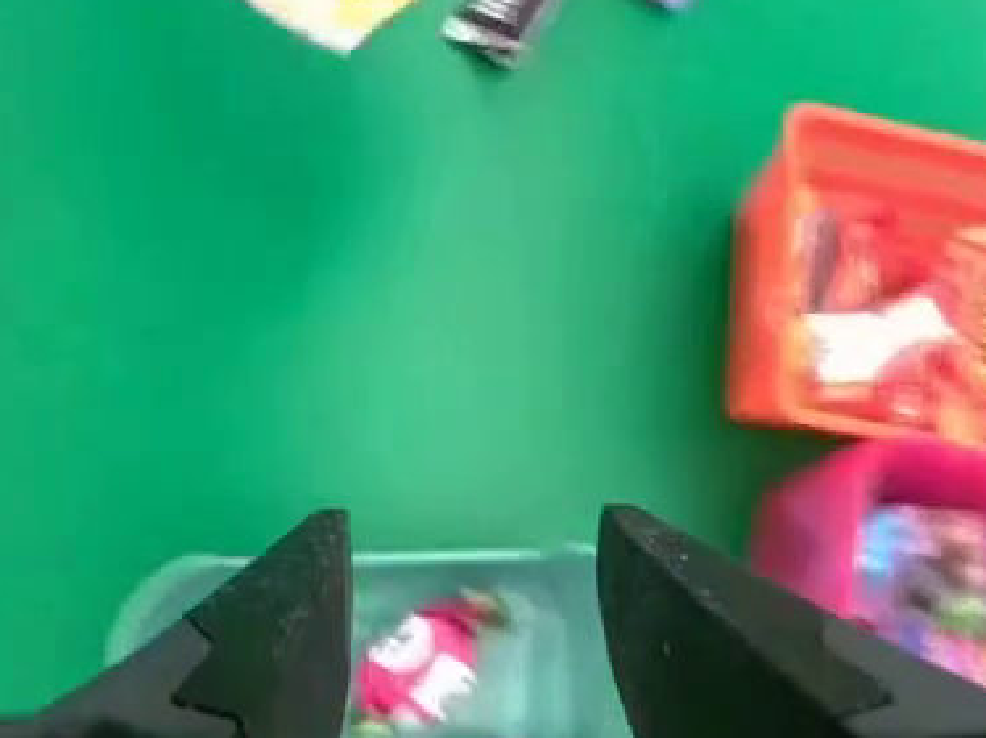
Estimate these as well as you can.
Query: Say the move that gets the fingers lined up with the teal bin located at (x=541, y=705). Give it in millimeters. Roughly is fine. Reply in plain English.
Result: Shift 41 millimeters right and 139 millimeters down.
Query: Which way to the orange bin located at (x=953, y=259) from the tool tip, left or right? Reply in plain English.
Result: right
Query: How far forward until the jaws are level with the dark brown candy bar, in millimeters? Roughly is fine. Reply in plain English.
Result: About 268 millimeters.
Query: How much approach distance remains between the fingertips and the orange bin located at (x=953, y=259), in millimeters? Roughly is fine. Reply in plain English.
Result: The orange bin located at (x=953, y=259): 225 millimeters.
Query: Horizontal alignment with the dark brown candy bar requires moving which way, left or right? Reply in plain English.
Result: right
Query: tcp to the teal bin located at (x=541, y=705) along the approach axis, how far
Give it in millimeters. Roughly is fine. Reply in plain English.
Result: 144 millimeters in the pointing direction.
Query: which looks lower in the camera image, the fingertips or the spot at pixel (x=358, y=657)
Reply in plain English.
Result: The spot at pixel (x=358, y=657) is lower in the camera image.
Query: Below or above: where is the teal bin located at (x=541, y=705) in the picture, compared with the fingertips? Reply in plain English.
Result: The teal bin located at (x=541, y=705) appears below the fingertips in the picture.
